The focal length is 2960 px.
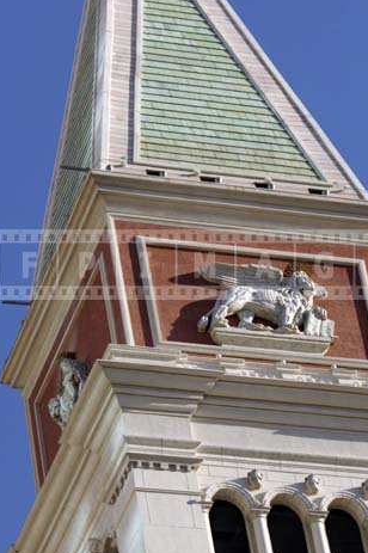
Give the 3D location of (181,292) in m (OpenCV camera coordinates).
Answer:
(-0.06, 0.32, 61.86)

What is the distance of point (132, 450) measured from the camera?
57982 mm

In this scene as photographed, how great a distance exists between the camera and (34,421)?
66837 millimetres

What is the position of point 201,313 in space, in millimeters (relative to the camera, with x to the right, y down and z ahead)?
(360, 771, 61601)

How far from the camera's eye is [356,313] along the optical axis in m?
63.3

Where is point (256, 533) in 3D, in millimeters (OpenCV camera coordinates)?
(1413, 5022, 57883)

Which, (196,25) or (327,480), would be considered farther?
(196,25)

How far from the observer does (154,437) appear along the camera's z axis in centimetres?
5835

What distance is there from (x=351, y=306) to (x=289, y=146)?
16.6 feet

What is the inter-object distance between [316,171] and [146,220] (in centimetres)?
495

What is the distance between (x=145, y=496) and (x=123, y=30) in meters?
15.4

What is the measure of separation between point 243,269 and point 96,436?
5580 mm

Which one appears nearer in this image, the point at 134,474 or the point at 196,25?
the point at 134,474

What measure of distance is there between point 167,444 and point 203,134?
33.0ft

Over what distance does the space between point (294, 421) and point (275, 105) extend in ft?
34.3

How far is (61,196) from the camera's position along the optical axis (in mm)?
68116

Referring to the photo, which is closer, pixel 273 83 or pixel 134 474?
pixel 134 474

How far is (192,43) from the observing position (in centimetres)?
6930

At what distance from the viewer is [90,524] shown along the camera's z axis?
60.0 meters

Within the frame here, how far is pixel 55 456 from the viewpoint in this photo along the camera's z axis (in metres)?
62.7

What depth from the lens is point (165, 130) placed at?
6575cm
